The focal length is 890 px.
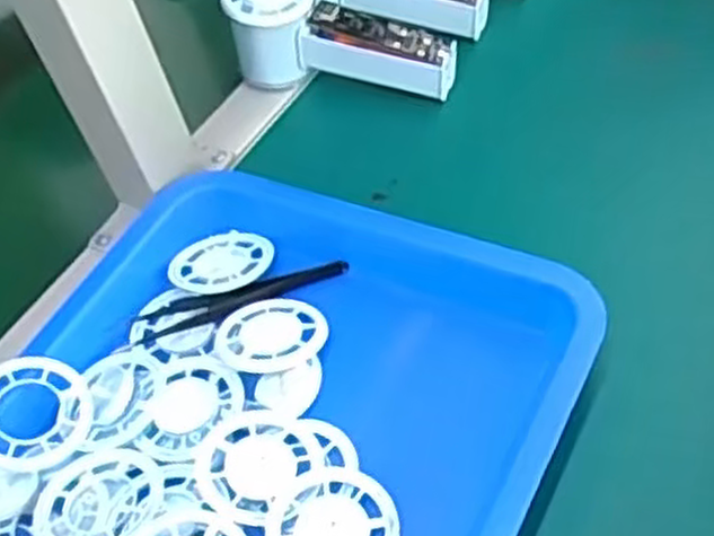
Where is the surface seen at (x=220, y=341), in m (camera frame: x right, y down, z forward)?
(-0.070, 0.038, 0.467)

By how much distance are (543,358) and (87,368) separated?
234 mm

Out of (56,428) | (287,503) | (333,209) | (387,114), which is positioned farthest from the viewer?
(387,114)

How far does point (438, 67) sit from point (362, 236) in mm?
132

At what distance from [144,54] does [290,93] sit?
0.484 ft

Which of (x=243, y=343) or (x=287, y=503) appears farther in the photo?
(x=243, y=343)

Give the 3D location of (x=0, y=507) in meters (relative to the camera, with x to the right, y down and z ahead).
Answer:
(-0.166, 0.112, 0.425)

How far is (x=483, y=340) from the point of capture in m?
0.440

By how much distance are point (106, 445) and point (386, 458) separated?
5.36 inches

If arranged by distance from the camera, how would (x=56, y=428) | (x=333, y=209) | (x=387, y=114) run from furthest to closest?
1. (x=387, y=114)
2. (x=333, y=209)
3. (x=56, y=428)

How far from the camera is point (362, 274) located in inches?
19.18

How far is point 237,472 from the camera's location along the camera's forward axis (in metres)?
0.413

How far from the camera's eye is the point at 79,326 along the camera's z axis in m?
0.476

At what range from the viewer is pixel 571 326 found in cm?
41.8

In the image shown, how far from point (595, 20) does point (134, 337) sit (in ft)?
1.250

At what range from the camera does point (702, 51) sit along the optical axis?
589mm

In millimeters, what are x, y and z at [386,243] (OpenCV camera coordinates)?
(17, -13, 495)

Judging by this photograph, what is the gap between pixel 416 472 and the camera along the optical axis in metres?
0.408

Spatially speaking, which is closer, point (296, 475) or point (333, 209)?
point (296, 475)

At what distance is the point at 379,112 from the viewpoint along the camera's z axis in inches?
23.66

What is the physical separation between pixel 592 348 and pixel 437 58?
0.781ft

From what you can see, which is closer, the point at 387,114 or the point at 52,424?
the point at 52,424

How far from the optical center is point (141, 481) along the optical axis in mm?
421
